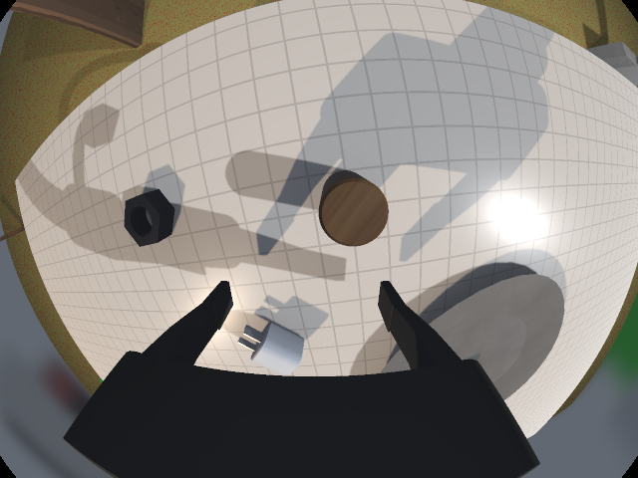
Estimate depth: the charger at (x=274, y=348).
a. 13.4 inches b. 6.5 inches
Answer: b
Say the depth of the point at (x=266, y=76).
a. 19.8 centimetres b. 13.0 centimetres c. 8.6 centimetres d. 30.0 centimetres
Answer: b
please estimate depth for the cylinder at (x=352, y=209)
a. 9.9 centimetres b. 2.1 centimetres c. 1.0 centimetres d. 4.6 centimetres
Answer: a
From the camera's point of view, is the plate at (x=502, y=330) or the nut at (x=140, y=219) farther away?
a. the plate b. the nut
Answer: a
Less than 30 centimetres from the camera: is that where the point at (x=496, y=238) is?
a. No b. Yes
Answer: b
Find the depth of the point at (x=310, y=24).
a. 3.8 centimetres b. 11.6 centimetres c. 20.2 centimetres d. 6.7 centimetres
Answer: b
